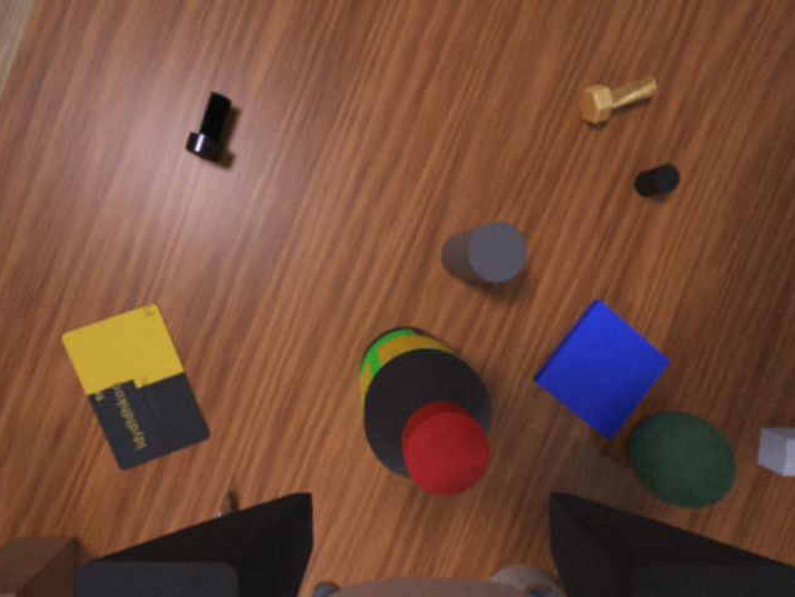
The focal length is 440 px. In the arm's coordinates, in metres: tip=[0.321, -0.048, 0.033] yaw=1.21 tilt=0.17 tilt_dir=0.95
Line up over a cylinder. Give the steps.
Cylinder: at (485, 253)
Going straight down, the gripper lands at: (416, 477)
Offset right in the picture ≈ 0.043 m
Offset up in the picture ≈ 0.079 m
Picture right, in the arm's axes = (cos(yaw), sin(yaw)) = (cos(1.21), sin(1.21)) = (0.353, 0.936)
Picture up, in the arm's axes = (-sin(yaw), cos(yaw)) = (-0.936, 0.353)
Move = offset right × picture right + offset up × picture up = 0.043 × (0.353, 0.936) + 0.079 × (-0.936, 0.353) = (-0.059, 0.068) m
New position = tip + move = (0.321, -0.048) + (-0.059, 0.068) = (0.262, 0.020) m
Distance to move = √((-0.059)² + 0.068²) = 0.090 m
Lined up already (within 0.02 m)? 0.090 ≥ 0.02, so no
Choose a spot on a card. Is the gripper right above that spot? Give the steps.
Card: at (137, 386)
Going straight down, the gripper lands at: (416, 477)
Offset right in the picture ≈ -0.145 m
Offset up in the picture ≈ 0.006 m
Picture right, in the arm's axes = (cos(yaw), sin(yaw)) = (cos(1.21), sin(1.21)) = (0.353, 0.936)
Picture up, in the arm's axes = (-sin(yaw), cos(yaw)) = (-0.936, 0.353)
Move = offset right × picture right + offset up × picture up = -0.145 × (0.353, 0.936) + 0.006 × (-0.936, 0.353) = (-0.057, -0.134) m
New position = tip + move = (0.321, -0.048) + (-0.057, -0.134) = (0.264, -0.182) m
Distance to move = √((-0.057)² + (-0.134)²) = 0.146 m
Lined up (within 0.02 m)? 0.146 ≥ 0.02, so no
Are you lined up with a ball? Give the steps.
Ball: at (682, 459)
Going straight down, the gripper lands at: (416, 477)
Offset right in the picture ≈ 0.163 m
Offset up in the picture ≈ -0.039 m (measured parallel to the ground, though from here the point appears above the landing spot)
Picture right, in the arm's axes = (cos(yaw), sin(yaw)) = (cos(1.21), sin(1.21)) = (0.353, 0.936)
Picture up, in the arm's axes = (-sin(yaw), cos(yaw)) = (-0.936, 0.353)
Move = offset right × picture right + offset up × picture up = 0.163 × (0.353, 0.936) + (-0.039) × (-0.936, 0.353) = (0.094, 0.139) m
New position = tip + move = (0.321, -0.048) + (0.094, 0.139) = (0.415, 0.091) m
Distance to move = √(0.094² + 0.139²) = 0.168 m
Lined up (within 0.02 m)? 0.168 ≥ 0.02, so no
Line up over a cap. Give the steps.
Cap: at (657, 180)
Going straight down, the gripper lands at: (416, 477)
Offset right in the picture ≈ 0.165 m
Offset up in the picture ≈ 0.122 m
Picture right, in the arm's axes = (cos(yaw), sin(yaw)) = (cos(1.21), sin(1.21)) = (0.353, 0.936)
Picture up, in the arm's axes = (-sin(yaw), cos(yaw)) = (-0.936, 0.353)
Move = offset right × picture right + offset up × picture up = 0.165 × (0.353, 0.936) + 0.122 × (-0.936, 0.353) = (-0.056, 0.198) m
New position = tip + move = (0.321, -0.048) + (-0.056, 0.198) = (0.265, 0.150) m
Distance to move = √((-0.056)² + 0.198²) = 0.206 m
Lined up already (within 0.02 m)? 0.206 ≥ 0.02, so no
